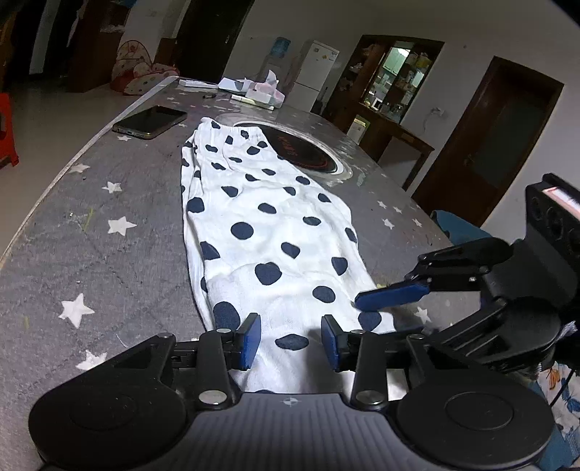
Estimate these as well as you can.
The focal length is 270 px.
Out of the polka-dot garment at x=268, y=232 and the point at x=143, y=149, closest to the camera is the polka-dot garment at x=268, y=232.
Checking the star-print table at x=109, y=203 against the point at x=356, y=125, the farther from the camera turns out to be the point at x=356, y=125.
The camera sees the point at x=86, y=215 at a depth of 18.6 cm.
